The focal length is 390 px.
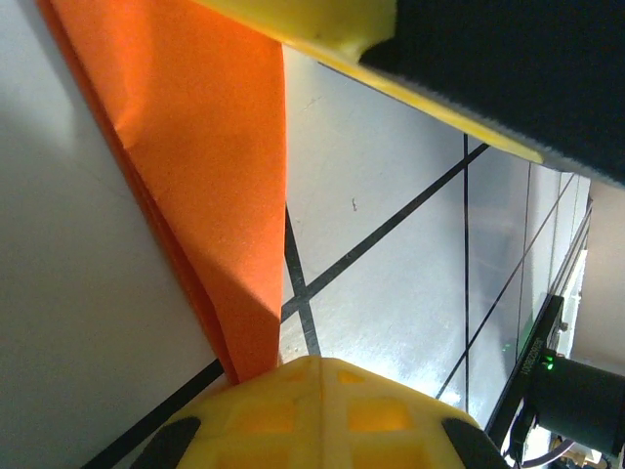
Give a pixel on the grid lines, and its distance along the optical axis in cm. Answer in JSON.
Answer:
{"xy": [384, 232], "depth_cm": 11.5}

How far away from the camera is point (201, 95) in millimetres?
61

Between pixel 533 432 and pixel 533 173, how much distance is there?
0.758 feet

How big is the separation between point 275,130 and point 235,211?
0.017m

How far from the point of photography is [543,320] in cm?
36.1

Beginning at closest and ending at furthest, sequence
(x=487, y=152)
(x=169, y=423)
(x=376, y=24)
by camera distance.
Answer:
(x=376, y=24), (x=169, y=423), (x=487, y=152)

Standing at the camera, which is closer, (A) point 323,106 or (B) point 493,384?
(A) point 323,106

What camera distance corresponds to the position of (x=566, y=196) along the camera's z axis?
1.169 feet

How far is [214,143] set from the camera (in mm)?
64

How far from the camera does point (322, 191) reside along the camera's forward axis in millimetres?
91

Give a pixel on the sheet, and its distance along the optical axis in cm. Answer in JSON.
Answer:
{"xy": [215, 195], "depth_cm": 6.6}

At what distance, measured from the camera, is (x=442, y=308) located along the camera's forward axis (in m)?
0.163

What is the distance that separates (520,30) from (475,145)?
0.436ft

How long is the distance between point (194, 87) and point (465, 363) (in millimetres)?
195

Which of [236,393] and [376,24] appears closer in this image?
[376,24]

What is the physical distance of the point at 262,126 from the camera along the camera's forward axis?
0.070m

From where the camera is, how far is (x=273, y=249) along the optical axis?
78mm

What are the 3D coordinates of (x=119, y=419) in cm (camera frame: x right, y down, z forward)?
(-3.1, 3.0, 6.2)

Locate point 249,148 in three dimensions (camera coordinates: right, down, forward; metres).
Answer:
(-0.011, -0.016, 0.069)
